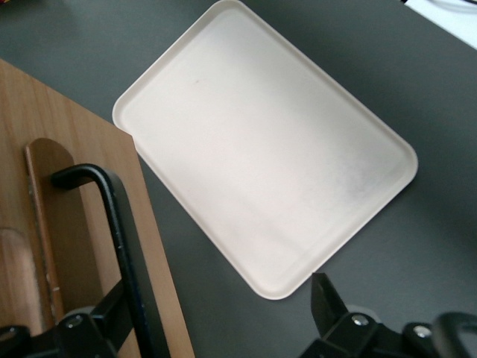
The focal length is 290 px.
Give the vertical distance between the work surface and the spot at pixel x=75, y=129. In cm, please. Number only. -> 22.3
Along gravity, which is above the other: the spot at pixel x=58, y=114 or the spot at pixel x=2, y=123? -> spot at pixel x=2, y=123
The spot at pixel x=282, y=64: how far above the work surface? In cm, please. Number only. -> 0.0
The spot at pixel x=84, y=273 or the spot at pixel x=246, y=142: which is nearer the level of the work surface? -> spot at pixel x=246, y=142
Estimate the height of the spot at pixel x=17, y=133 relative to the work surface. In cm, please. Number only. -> 26.8
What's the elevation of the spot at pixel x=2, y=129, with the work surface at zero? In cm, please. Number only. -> 27.5
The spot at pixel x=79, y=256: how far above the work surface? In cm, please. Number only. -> 25.3
